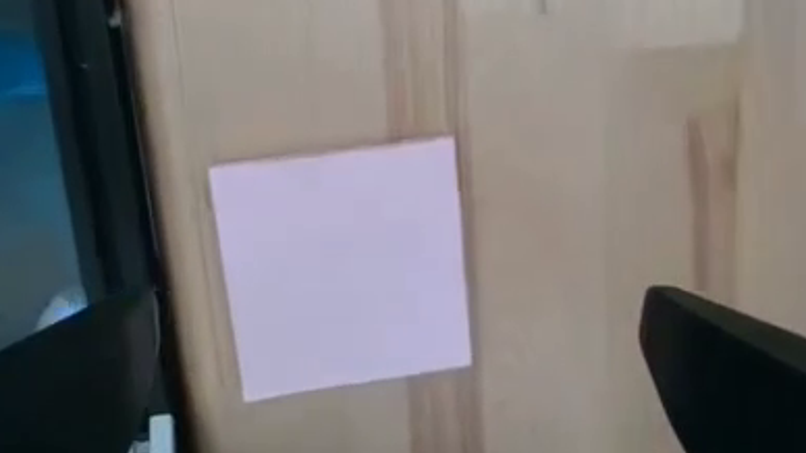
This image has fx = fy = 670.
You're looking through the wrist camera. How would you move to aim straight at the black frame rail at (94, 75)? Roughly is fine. Left: 8 centimetres, up: 2 centimetres.
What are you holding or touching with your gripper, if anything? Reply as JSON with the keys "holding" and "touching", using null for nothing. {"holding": null, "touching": null}
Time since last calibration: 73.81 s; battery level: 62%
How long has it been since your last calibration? It has been 73.81 s since my last calibration.
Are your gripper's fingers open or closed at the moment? They are open.
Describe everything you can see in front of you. A pale pink, square, flat item that looks like a sticky note or a pad of them lies slightly tilted on a light wooden surface. Dark gripper fingers reach in from the left and right edges. Along the left side there is a black frame-like edge with a blurry bluish area beyond it.
